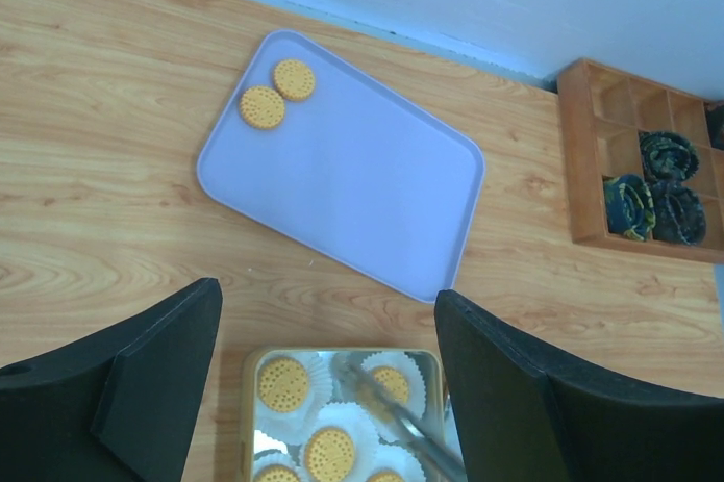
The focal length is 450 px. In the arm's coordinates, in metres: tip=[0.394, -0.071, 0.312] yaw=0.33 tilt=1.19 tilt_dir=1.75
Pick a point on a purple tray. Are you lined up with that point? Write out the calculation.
Purple tray: at (357, 179)
Where the gripper would land, going straight down: (215, 340)
Error right in the picture ≈ 0.140 m
Error up in the picture ≈ 0.181 m
Picture right, in the arm's axes = (cos(yaw), sin(yaw)) = (cos(0.33), sin(0.33)) = (0.946, 0.324)
Picture up, in the arm's axes = (-sin(yaw), cos(yaw)) = (-0.324, 0.946)
Move = error right · picture right + error up · picture up = 0.140 · (0.946, 0.324) + 0.181 · (-0.324, 0.946) = (0.074, 0.217) m
Target = tip + move = (0.394, -0.071) + (0.074, 0.217) = (0.468, 0.146) m
Distance to move = √(0.074² + 0.217²) = 0.229 m
Lined up (within 0.02 m)? 0.229 ≥ 0.02, so no
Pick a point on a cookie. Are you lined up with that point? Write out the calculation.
Cookie: at (293, 75)
Where the gripper would land, going straight down: (215, 340)
Error right in the picture ≈ 0.057 m
Error up in the picture ≈ 0.286 m
Picture right, in the arm's axes = (cos(yaw), sin(yaw)) = (cos(0.33), sin(0.33)) = (0.946, 0.324)
Picture up, in the arm's axes = (-sin(yaw), cos(yaw)) = (-0.324, 0.946)
Move = error right · picture right + error up · picture up = 0.057 · (0.946, 0.324) + 0.286 · (-0.324, 0.946) = (-0.039, 0.289) m
Target = tip + move = (0.394, -0.071) + (-0.039, 0.289) = (0.355, 0.218) m
Distance to move = √((-0.039)² + 0.289²) = 0.292 m
Lined up (within 0.02 m)? 0.292 ≥ 0.02, so no
